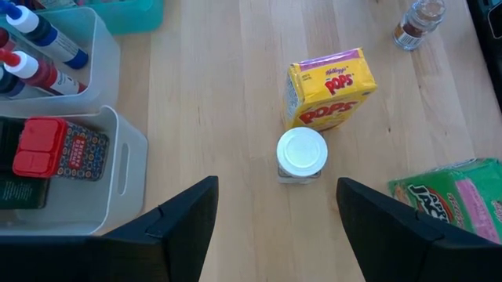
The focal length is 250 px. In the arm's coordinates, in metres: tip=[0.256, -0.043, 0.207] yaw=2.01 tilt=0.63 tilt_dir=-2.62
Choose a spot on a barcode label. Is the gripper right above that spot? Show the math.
Barcode label: at (292, 97)
Spot straight below the gripper: (273, 207)
Gap right in the picture ≈ 0.020 m
Gap up in the picture ≈ 0.098 m
Picture right, in the arm's axes = (cos(yaw), sin(yaw)) = (cos(2.01), sin(2.01)) = (-0.425, 0.905)
Picture up, in the arm's axes = (-sin(yaw), cos(yaw)) = (-0.905, -0.425)
Move = gap right * picture right + gap up * picture up = 0.020 * (-0.425, 0.905) + 0.098 * (-0.905, -0.425) = (-0.097, -0.024) m
Target = tip + move = (0.256, -0.043) + (-0.097, -0.024) = (0.159, -0.067) m
Distance to move = sqrt((-0.097)^2 + (-0.024)^2) = 0.100 m
Lined up (within 0.02 m)? 0.100 >= 0.02, so no
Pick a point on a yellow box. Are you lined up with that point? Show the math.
Yellow box: at (332, 83)
Spot straight below the gripper: (273, 207)
Gap right in the picture ≈ 0.052 m
Gap up in the picture ≈ 0.098 m
Picture right, in the arm's axes = (cos(yaw), sin(yaw)) = (cos(2.01), sin(2.01)) = (-0.425, 0.905)
Picture up, in the arm's axes = (-sin(yaw), cos(yaw)) = (-0.905, -0.425)
Move = gap right * picture right + gap up * picture up = 0.052 * (-0.425, 0.905) + 0.098 * (-0.905, -0.425) = (-0.111, 0.005) m
Target = tip + move = (0.256, -0.043) + (-0.111, 0.005) = (0.145, -0.038) m
Distance to move = sqrt((-0.111)^2 + 0.005^2) = 0.111 m
Lined up (within 0.02 m)? 0.111 >= 0.02, so no
